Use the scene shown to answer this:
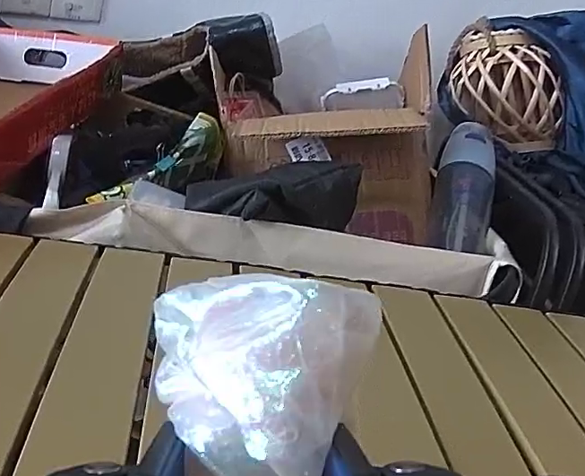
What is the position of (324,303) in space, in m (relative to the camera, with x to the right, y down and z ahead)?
(0.007, 0.013, 0.136)

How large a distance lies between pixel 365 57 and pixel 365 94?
0.637 ft

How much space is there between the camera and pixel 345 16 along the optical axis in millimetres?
1084

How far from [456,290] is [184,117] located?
0.414 m

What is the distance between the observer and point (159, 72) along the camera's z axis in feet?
3.229

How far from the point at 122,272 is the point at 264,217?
0.153 metres

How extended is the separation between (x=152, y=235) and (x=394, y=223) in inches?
11.32

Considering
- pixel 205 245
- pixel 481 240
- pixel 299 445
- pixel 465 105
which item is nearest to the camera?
pixel 299 445

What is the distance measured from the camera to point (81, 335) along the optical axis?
0.436 m

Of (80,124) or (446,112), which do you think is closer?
(80,124)

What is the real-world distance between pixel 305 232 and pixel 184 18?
0.591m

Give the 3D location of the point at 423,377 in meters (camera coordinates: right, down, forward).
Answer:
(0.094, 0.099, 0.467)

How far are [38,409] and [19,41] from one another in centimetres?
68.7

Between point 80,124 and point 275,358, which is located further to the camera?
point 80,124

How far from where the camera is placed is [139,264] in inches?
22.10

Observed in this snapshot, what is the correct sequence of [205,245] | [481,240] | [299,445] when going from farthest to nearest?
[481,240] → [205,245] → [299,445]

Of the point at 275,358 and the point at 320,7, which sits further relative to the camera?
the point at 320,7

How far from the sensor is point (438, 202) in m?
0.774

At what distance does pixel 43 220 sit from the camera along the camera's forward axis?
2.004ft

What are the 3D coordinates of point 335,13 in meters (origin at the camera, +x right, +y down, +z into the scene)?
(0.074, -0.376, 1.081)

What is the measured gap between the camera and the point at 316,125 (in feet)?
2.323

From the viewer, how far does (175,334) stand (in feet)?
0.452

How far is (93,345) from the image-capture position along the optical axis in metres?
0.425
